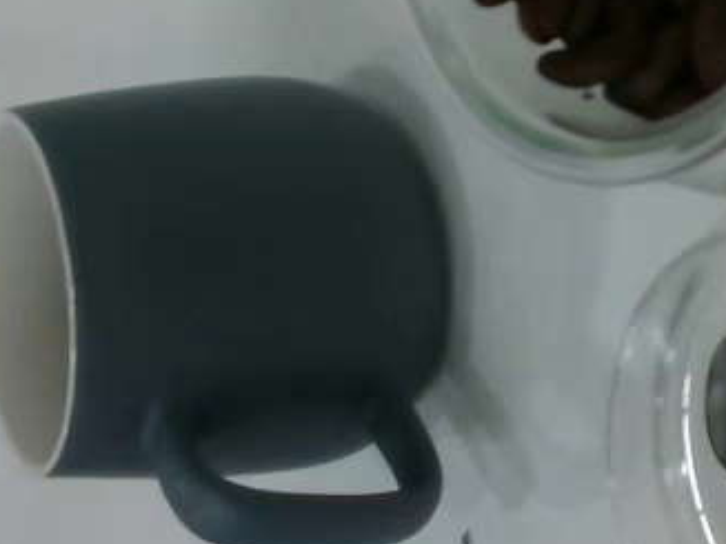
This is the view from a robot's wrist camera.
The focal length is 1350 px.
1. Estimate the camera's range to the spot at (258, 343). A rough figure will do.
About 271 mm.
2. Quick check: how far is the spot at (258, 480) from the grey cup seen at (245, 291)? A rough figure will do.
About 140 mm apart.
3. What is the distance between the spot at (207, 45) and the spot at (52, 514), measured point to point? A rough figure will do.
Just about 263 mm.
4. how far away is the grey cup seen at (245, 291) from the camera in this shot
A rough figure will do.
270 mm, roughly.
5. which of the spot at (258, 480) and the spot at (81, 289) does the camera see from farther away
The spot at (258, 480) is further away.
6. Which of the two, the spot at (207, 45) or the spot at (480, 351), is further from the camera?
The spot at (207, 45) is the farther one.
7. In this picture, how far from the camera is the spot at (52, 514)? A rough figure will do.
Roughly 584 mm.
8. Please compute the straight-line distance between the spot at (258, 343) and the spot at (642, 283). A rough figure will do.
77 mm
